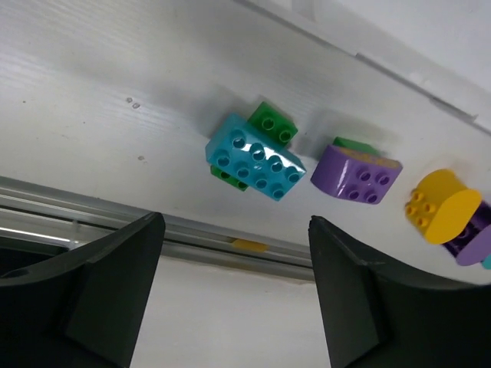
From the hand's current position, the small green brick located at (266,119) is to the right.
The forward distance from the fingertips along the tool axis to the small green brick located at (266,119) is 8.0 cm.
